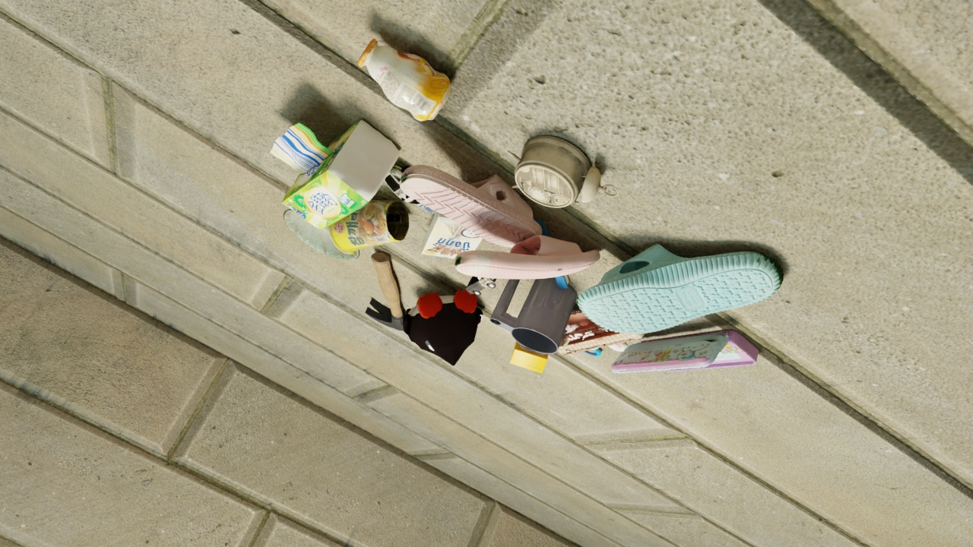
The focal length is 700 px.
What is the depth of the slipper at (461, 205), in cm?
97.9
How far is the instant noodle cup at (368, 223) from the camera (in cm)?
115.7
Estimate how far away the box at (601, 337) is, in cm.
115.1
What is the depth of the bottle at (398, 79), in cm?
82.0
